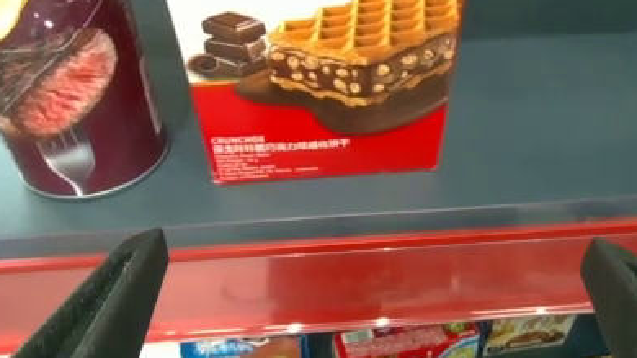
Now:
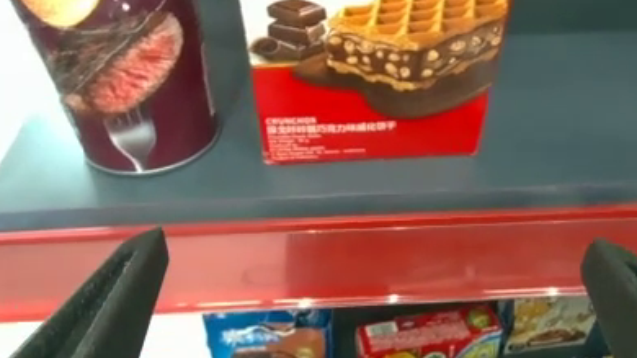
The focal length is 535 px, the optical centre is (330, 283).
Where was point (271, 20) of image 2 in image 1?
[207, 36]
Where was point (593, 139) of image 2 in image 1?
[558, 151]
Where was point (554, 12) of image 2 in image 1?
[520, 14]
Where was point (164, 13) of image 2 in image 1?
[92, 30]
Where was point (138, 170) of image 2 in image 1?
[78, 194]
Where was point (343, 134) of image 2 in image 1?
[294, 152]
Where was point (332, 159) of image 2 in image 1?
[284, 178]
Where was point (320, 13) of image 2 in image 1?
[259, 28]
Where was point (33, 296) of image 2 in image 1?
out of view
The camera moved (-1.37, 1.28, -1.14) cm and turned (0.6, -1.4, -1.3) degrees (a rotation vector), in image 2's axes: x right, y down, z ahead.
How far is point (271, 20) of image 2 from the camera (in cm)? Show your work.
In image 1: (207, 36)
Lens distortion: small
Corrected for the turn = (207, 36) rotated by (-0.6, 1.4, 1.3) degrees = (227, 41)
Shift in x = 227 - 271 = -44 px
Pixels from centre = 227 - 330 = -103 px
Depth = (focal length * move right - pixels from centre * move ahead) / shift = (535 * (-1.37) - (-103) * (-1.14)) / (-44) = (-732.95 - 117.42) / (-44) = -850.37 / (-44) = 19.3 cm
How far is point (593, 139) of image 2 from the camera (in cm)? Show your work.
In image 1: (558, 151)
Lens distortion: small
Corrected for the turn = (558, 151) rotated by (-0.6, 1.4, 1.3) degrees = (576, 161)
Shift in y = 161 - 139 = 22 px
Pixels from centre = 161 - 283 = -122 px
Depth = (focal length * move down - pixels from centre * move ahead) / shift = (535 * 1.28 - (-122) * (-1.14)) / 22 = (684.8 - 139.08) / 22 = 545.72 / 22 = 24.8 cm
